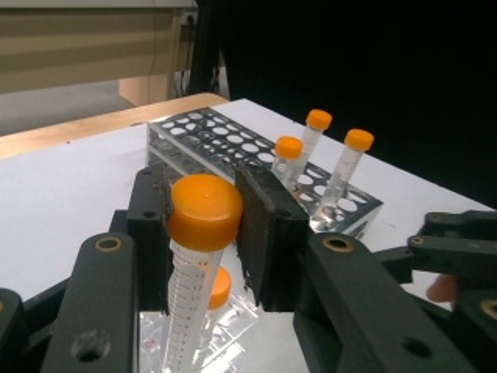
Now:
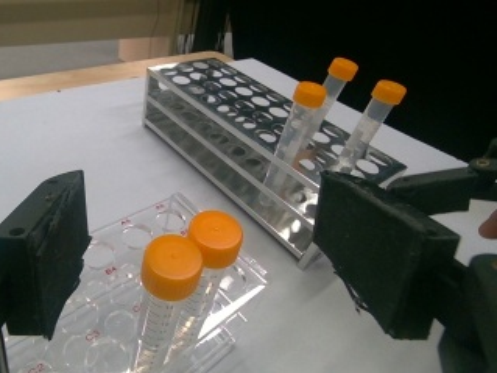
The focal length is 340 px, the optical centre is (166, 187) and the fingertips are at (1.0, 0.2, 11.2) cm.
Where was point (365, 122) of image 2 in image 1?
[341, 165]
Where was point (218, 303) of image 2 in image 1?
[220, 337]
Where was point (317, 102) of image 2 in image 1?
[295, 154]
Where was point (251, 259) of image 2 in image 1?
[243, 297]
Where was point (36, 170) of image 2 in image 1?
[54, 220]
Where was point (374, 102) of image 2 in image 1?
[347, 148]
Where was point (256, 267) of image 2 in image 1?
[247, 304]
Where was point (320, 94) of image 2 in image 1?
[297, 147]
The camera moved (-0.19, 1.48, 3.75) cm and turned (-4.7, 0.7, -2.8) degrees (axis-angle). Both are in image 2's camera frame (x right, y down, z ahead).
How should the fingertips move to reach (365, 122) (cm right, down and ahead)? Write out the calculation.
In image 1: (341, 165)
Lens distortion: small
With the camera's turn undone = (341, 165) rotated by (4.7, -0.7, 2.8) degrees = (339, 146)
Parallax in x = 339 − 365 = -26 px
Pixels from centre = 339 − 166 = 173 px
Depth = (focal length × move right − pixels from centre × move ahead) / parallax = (340 × (-0.19) − 173 × 3.75) / (-26) = (-64.6 − 648.75) / (-26) = -713.35 / (-26) = 27.4 cm
Right of the camera = (x − centre x) × depth / focal length = (365 − 166) × 27.4 / 340 = 16.0 cm
Down from the camera = (y − centre y) × depth / focal length = (122 − 187) × 27.4 / 340 = -5.2 cm
Offset = (right, down, depth) − fingertips = (16.0, -5.2, 27.4) − (1.0, 0.2, 11.2) = (15.0, -5.4, 16.2) cm
Would closing now pinch that exact spot? no
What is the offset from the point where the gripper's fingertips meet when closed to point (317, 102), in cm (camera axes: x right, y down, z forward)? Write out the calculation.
In image 1: (295, 154)
Lens distortion: small
With the camera's turn undone = (295, 154) rotated by (4.7, -0.7, 2.8) degrees = (294, 132)
Parallax in y = 132 − 102 = 30 px
Pixels from centre = 132 − 187 = -55 px
Depth = (focal length × move down − pixels from centre × move ahead) / parallax = (340 × 1.48 − (-55) × 3.75) / 30 = (503.2 − (-206.25)) / 30 = 709.45 / 30 = 23.6 cm
Right of the camera = (x − centre x) × depth / focal length = (317 − 166) × 23.6 / 340 = 10.5 cm
Down from the camera = (y − centre y) × depth / focal length = (102 − 187) × 23.6 / 340 = -5.9 cm
Offset = (right, down, depth) − fingertips = (10.5, -5.9, 23.6) − (1.0, 0.2, 11.2) = (9.5, -6.1, 12.4) cm
Would closing now pinch that exact spot? no
